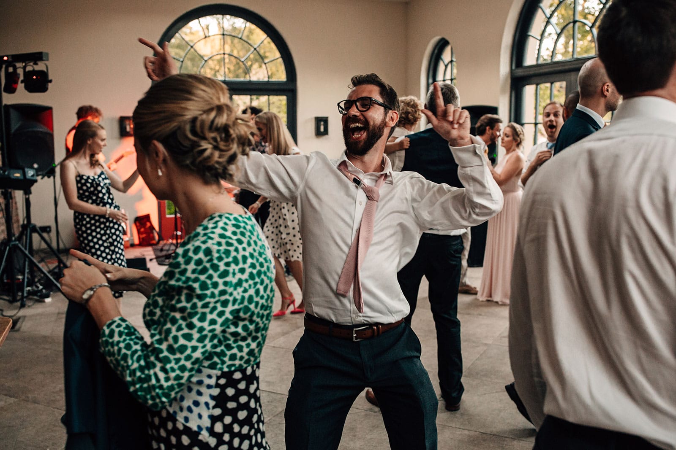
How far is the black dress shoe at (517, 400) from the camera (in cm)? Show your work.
Opposite edges: (512, 382), (531, 424)
Physical size parallel to the image plane ≈ 18.7 cm
Size in pixels = √((531 − 512)² + (424 − 382)²) = 46 px
Focal length ≈ 590 px
Distance from the camera = focal length × physical size ÷ size in pixels = 590 × 18.7 ÷ 46 = 239.8 cm
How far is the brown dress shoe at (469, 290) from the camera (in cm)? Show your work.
Opposite edges: (458, 288), (478, 290)
Physical size parallel to the image plane ≈ 18.6 cm
Size in pixels = √((478 − 458)² + (290 − 288)²) = 20 px
Distance from the camera = focal length × physical size ÷ size in pixels = 590 × 18.6 ÷ 20 = 548.7 cm
